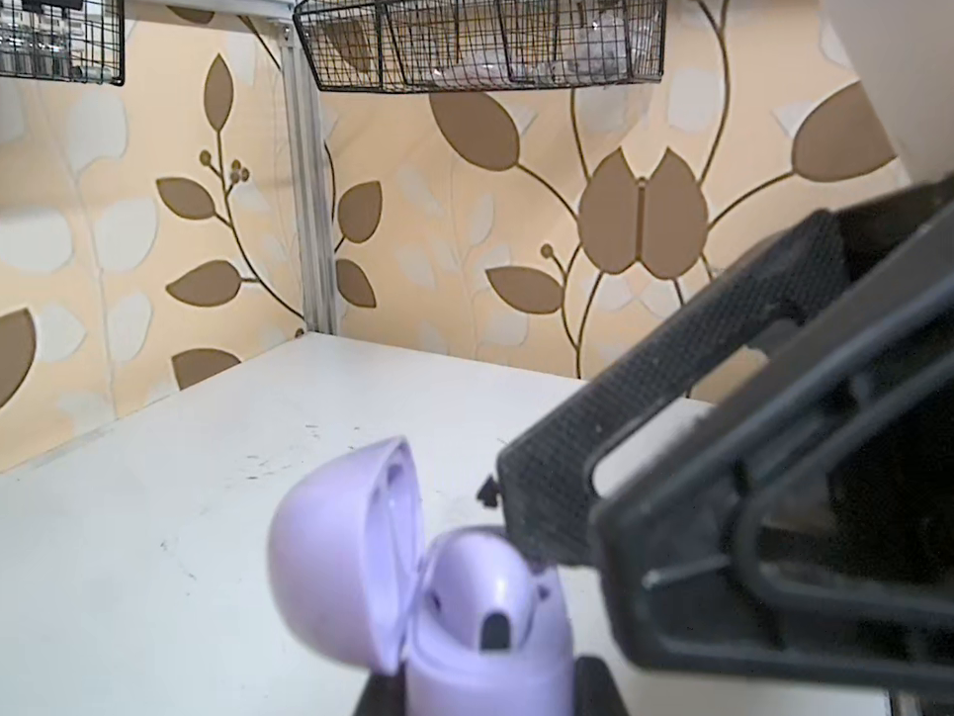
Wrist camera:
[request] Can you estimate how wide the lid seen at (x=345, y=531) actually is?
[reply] ~2.0 cm.
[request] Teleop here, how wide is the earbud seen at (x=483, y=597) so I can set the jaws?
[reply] ~1.4 cm.
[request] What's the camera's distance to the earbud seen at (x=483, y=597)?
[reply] ~8.1 cm.
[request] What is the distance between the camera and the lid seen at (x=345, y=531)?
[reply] ~8.2 cm.
